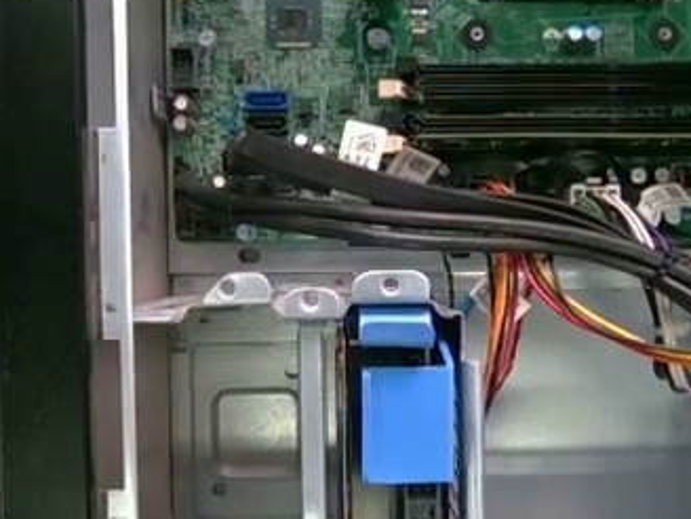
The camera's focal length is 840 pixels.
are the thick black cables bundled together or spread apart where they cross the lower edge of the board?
They're bundled together.

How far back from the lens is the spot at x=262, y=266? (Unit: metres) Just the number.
0.335

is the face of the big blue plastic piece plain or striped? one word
Plain

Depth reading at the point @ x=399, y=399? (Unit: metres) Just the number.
0.185

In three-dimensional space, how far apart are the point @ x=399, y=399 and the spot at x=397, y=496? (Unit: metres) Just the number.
0.024

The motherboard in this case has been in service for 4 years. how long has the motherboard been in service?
It has been in service for 4 years.

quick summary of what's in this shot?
The inside of an open computer case, with a motherboard at the top, cables running across it, and a metal bay holding a blue plastic part below.

